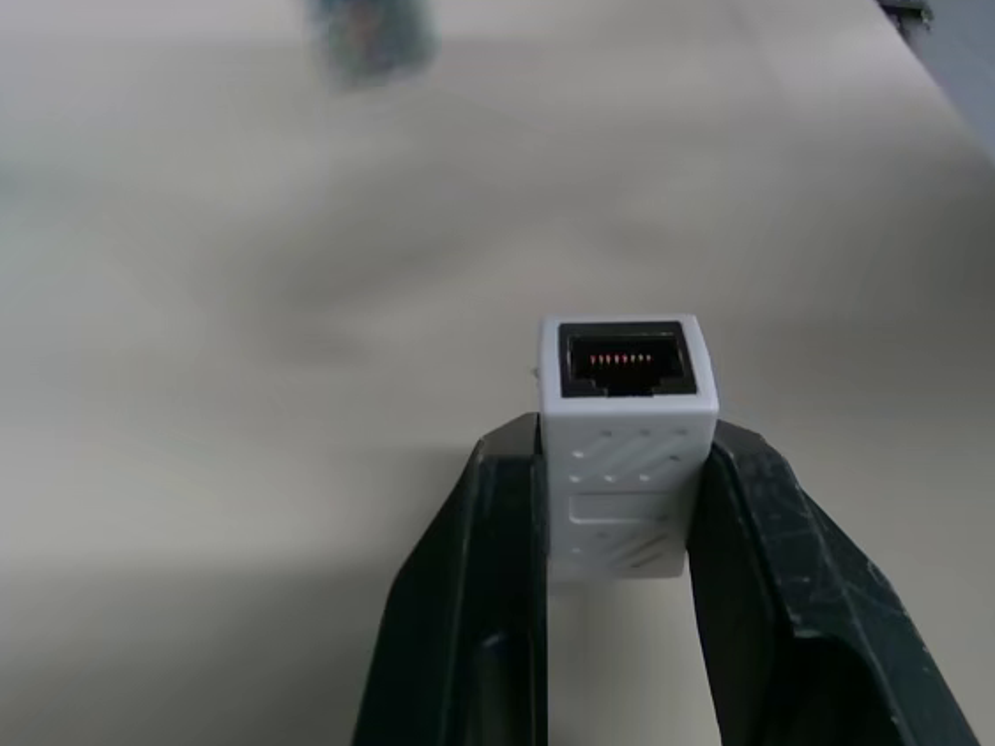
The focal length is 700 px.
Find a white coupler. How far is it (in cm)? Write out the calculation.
Pixel: (622, 439)
Edges: (542, 450), (710, 444)
Size in the image = sqrt((710 - 542)**2 + (450 - 444)**2) = 168 px
True size ~ 2.0 cm
Depth = focal length * true size / size in the image = 700 * 2.0 / 168 = 8.3 cm
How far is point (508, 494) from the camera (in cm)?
7.4
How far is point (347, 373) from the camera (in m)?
0.135
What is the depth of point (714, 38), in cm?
22.7
